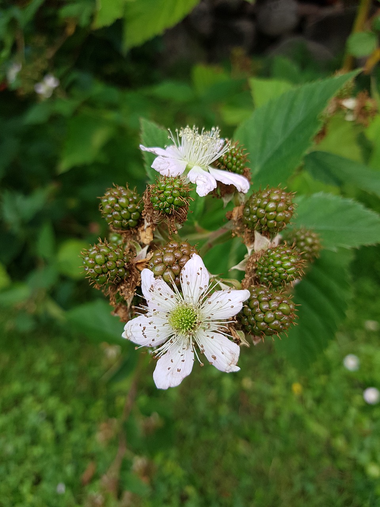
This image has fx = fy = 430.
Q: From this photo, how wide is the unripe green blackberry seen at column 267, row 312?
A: About 13 mm
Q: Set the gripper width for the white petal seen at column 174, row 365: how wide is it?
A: About 8 mm
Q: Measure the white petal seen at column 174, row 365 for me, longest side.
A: About 13 mm
